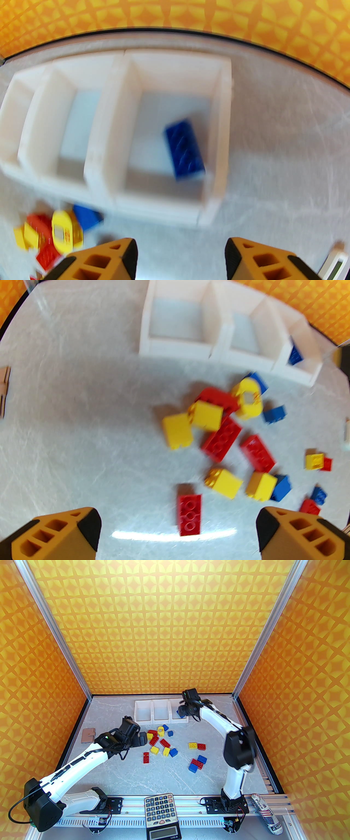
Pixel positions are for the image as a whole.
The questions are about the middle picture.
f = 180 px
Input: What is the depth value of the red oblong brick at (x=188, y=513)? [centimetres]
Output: roughly 23.4cm
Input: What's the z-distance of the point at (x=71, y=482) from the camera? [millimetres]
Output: roughly 229mm
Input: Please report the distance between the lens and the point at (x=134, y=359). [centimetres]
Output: roughly 27.4cm
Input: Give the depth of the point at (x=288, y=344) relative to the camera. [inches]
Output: roughly 9.6in
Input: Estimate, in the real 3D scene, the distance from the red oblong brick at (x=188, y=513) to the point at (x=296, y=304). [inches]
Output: roughly 25.7in
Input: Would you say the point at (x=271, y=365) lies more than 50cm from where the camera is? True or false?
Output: false
